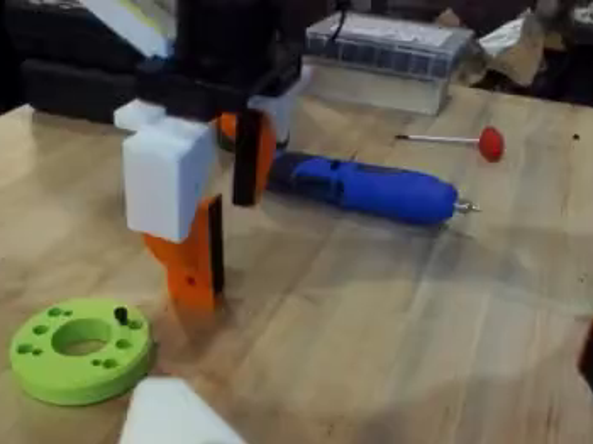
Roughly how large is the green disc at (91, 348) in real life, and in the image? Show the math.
Actual span: about 8.5 cm
Edge pixels: (12, 369), (150, 334)
Span in the image = sqrt((150 - 12)^2 + (369 - 334)^2) = 142 px
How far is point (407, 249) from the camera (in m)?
0.547
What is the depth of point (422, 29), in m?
0.832
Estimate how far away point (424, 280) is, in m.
0.509
